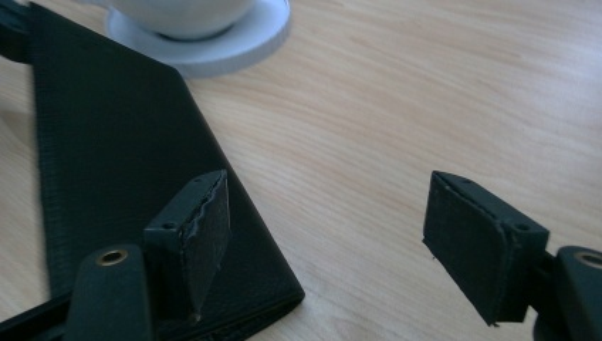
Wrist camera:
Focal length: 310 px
Prompt: Is the spot at (74,70) nearer to the camera than the spot at (198,228), or the other way round?
Response: spot at (198,228)

Prompt: please estimate depth for the spot at (266,316)
Answer in millimeters. Leave out the unit.
Response: 137

Prompt: Could you tell me how far apart the spot at (64,47) and the spot at (74,70) really are (millimeters)? Leave out the unit.
Response: 18

Prompt: Does the camera see the spot at (538,131) from a shorter distance than the spot at (379,306)? (yes/no)
Response: No

Prompt: Give an estimate of the distance between the spot at (538,131) and the spot at (266,316). Answer in millimeters. Leave out the unit.
Response: 226

Prompt: Is it more than 100 millimeters from the camera to the spot at (393,192)? (yes/no)
Response: Yes

Prompt: How far away from the viewer does the spot at (64,47) sit (millimeters)? Leave out the unit.
Response: 168

Prompt: Measure the straight-line distance from the spot at (198,228) to the spot at (393,192). Answer in millimeters. Leave out the unit.
Response: 144

